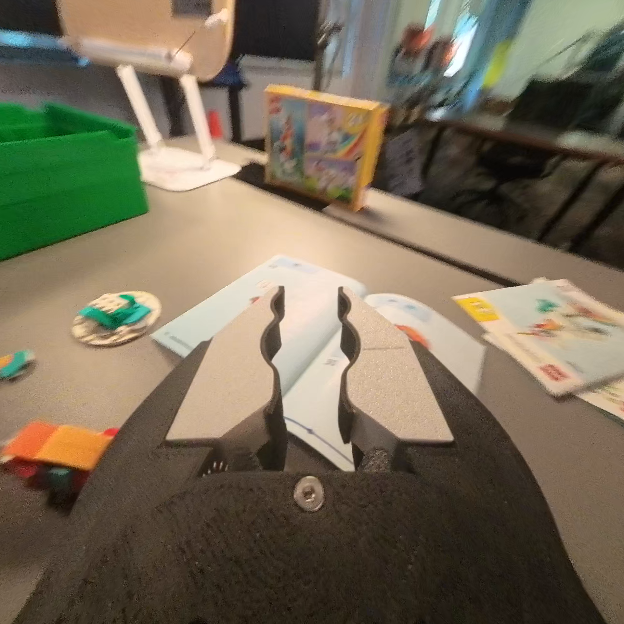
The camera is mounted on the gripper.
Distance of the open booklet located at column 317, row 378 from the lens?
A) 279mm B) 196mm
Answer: B)
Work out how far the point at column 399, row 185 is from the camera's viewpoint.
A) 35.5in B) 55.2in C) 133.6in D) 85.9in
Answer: D)
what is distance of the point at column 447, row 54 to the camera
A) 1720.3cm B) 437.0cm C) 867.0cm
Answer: B)
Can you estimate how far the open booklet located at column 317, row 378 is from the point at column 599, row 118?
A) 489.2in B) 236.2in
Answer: B)
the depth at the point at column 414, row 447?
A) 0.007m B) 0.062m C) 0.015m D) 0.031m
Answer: B)
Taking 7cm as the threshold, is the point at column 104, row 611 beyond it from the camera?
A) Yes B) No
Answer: B)
